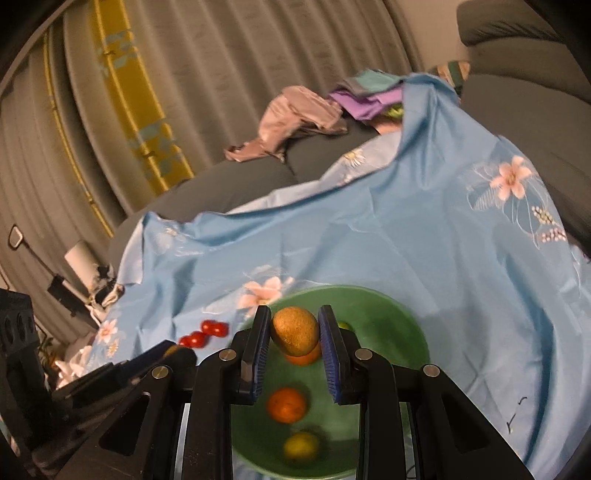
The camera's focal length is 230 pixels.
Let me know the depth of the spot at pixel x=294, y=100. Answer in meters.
0.527 m.
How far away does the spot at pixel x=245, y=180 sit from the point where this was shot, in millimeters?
618 mm.
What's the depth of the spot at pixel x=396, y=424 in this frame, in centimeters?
4.4 cm.
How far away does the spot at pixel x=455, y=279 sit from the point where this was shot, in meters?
0.269 m.
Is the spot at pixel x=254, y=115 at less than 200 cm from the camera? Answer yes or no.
Yes.
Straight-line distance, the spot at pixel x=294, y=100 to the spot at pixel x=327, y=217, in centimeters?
34.5 cm.
